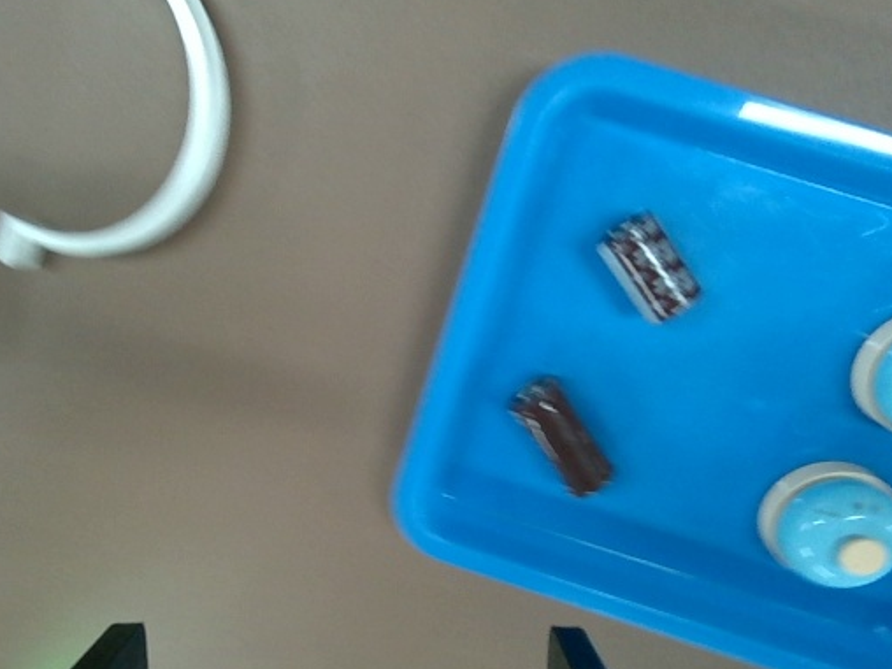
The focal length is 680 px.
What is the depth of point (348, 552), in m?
0.424
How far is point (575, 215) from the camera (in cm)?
33.7
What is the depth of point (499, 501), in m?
0.393
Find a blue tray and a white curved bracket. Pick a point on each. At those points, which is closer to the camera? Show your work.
Blue tray: at (803, 215), depth ≈ 32.1 cm
White curved bracket: at (20, 244), depth ≈ 36.7 cm
Comparison: 32.1 < 36.7
Closer: blue tray
